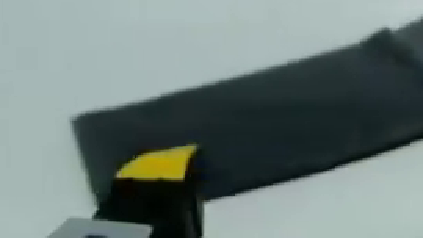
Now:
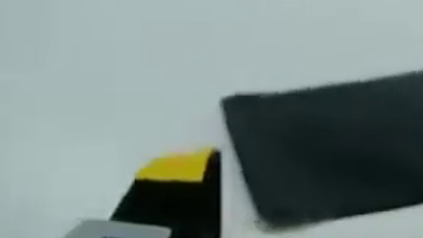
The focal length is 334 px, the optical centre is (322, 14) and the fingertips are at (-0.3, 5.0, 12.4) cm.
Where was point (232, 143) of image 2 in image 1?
[81, 155]
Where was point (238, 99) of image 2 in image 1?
[87, 116]
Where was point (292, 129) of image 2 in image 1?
[130, 138]
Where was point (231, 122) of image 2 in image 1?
[80, 138]
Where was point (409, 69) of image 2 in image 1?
[251, 70]
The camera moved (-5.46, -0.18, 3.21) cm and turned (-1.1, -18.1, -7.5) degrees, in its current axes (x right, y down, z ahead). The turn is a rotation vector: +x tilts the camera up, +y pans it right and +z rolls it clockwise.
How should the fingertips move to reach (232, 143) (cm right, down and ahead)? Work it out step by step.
Match in image 1: (81, 155)
Lens distortion: too large to triangulate
Estimated depth ≈ 16.9 cm
Right of the camera ≈ -5.0 cm
Down from the camera ≈ 7.1 cm
Offset = (right, down, depth) - fingertips = (-5.0, 7.1, 16.9) - (-0.3, 5.0, 12.4) = (-4.7, 2.1, 4.5) cm
Between the fingers? no
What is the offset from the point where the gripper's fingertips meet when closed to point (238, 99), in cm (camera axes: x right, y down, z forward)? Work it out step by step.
Match in image 1: (87, 116)
Lens distortion: too large to triangulate
Estimated depth ≈ 19.9 cm
Right of the camera ≈ -5.2 cm
Down from the camera ≈ 5.3 cm
Offset = (right, down, depth) - fingertips = (-5.2, 5.3, 19.9) - (-0.3, 5.0, 12.4) = (-4.9, 0.3, 7.5) cm
Between the fingers? no
